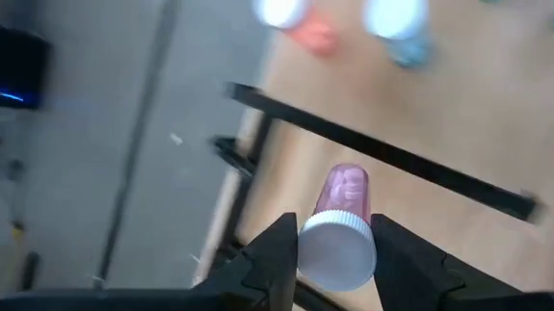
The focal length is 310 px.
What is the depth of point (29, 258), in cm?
237.0
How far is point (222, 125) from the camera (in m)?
1.55
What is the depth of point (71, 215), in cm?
213.4
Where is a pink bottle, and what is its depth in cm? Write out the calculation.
Pixel: (337, 253)
Edges: (303, 227), (369, 227)
Size in the image = 369 - 303 = 66 px
Actual size ~ 2.1 cm
Depth = focal length * actual size / size in the image = 310 * 2.1 / 66 = 9.9 cm
